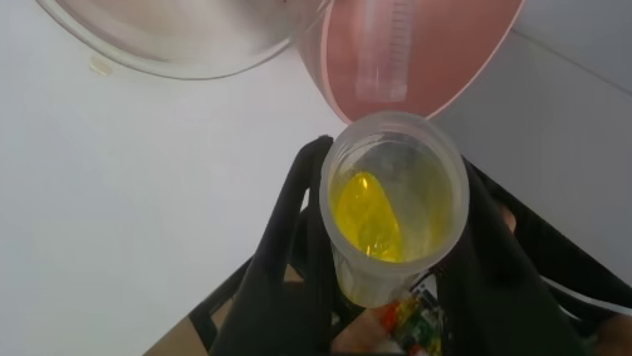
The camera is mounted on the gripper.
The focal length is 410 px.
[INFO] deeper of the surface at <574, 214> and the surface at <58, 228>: The surface at <574, 214>
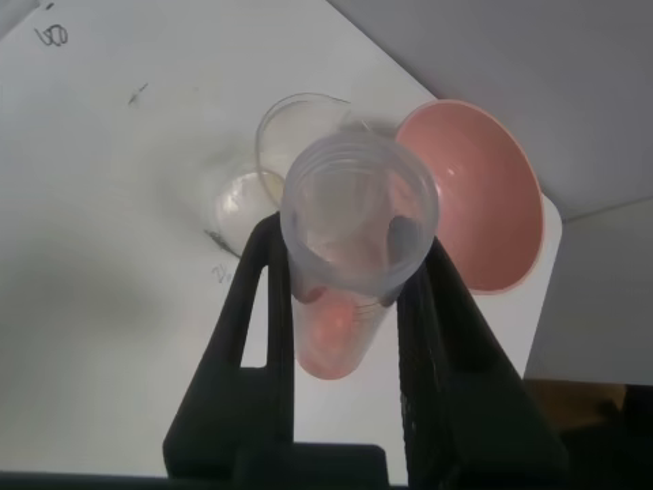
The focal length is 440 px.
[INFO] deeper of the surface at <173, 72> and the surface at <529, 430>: The surface at <173, 72>
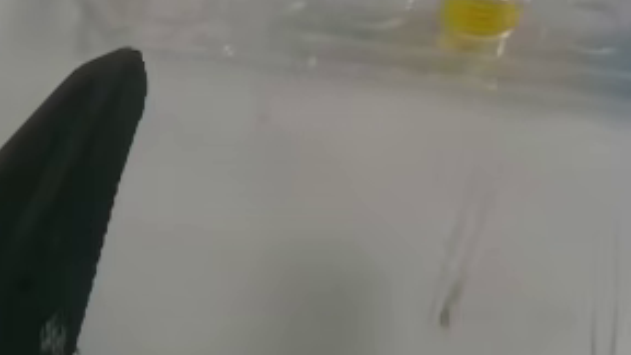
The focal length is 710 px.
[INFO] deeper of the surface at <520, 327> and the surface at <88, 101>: The surface at <520, 327>
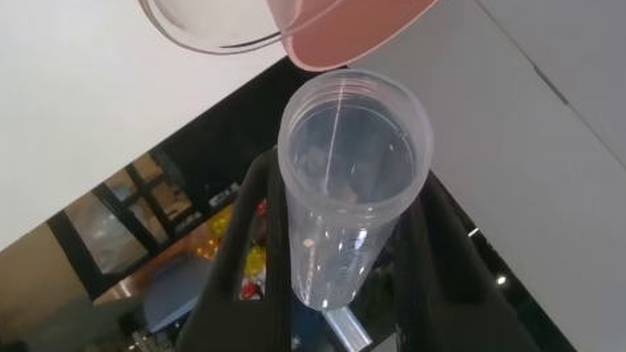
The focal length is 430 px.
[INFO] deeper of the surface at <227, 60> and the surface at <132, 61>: The surface at <227, 60>
